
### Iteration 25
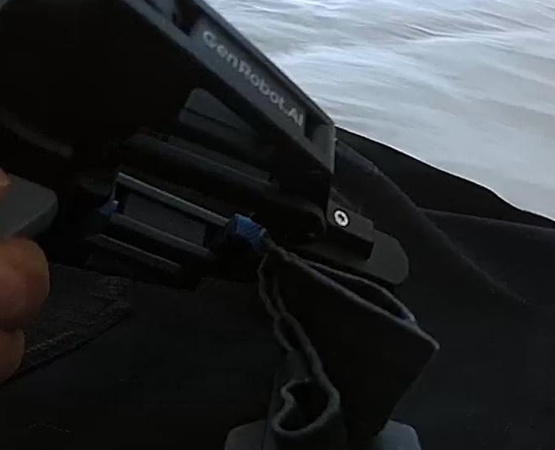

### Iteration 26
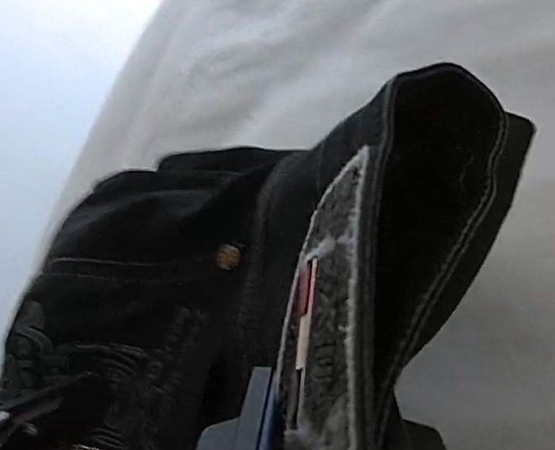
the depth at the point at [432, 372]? 0.24 metres
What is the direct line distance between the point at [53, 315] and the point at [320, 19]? 0.38 metres
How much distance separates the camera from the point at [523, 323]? 0.22 metres
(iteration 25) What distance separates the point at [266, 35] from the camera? 0.42 metres
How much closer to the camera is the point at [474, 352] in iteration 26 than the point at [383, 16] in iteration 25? 0.24 metres
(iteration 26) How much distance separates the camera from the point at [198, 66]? 0.54 metres
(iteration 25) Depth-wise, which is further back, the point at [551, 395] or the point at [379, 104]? The point at [379, 104]
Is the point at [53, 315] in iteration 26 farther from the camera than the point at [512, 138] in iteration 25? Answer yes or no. No
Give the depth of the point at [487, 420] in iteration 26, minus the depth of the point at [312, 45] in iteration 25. -0.20 metres
